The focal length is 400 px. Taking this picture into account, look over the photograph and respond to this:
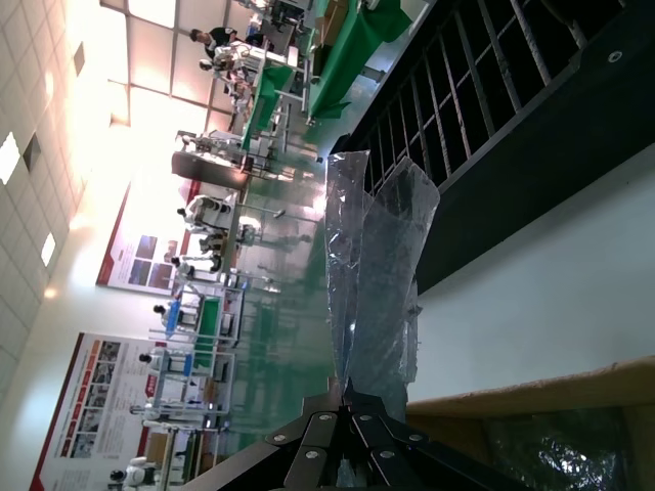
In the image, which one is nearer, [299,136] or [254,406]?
[254,406]

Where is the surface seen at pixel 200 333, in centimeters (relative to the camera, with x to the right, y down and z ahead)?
(-195.9, 142.1, 629.9)

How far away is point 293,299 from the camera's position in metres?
4.458

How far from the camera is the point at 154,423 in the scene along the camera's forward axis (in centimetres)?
629.0

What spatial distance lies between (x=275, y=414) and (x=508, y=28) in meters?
4.340

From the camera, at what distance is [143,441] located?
22.121ft

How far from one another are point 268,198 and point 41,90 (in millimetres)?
3521

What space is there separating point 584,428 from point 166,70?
8601 millimetres

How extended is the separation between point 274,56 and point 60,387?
20.522 feet

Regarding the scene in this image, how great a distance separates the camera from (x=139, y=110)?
8.250 m

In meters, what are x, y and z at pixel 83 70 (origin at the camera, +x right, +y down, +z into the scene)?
(-4.070, -2.927, 6.696)

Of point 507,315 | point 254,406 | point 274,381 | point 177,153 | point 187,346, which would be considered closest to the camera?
point 507,315

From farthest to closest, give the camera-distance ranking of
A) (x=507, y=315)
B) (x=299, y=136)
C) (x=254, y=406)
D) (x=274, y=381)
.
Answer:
(x=299, y=136) > (x=254, y=406) > (x=274, y=381) > (x=507, y=315)

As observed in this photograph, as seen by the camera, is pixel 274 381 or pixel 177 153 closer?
pixel 274 381

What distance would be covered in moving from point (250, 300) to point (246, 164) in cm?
234.8

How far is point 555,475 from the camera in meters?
0.400

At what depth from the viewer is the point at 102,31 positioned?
6937 mm

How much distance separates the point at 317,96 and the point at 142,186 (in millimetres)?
7496

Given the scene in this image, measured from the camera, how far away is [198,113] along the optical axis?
8307mm

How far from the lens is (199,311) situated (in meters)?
6.512

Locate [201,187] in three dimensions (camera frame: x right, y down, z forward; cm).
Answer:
(-269.6, -121.8, 874.8)

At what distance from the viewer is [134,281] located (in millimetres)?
7624

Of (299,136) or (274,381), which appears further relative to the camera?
(299,136)
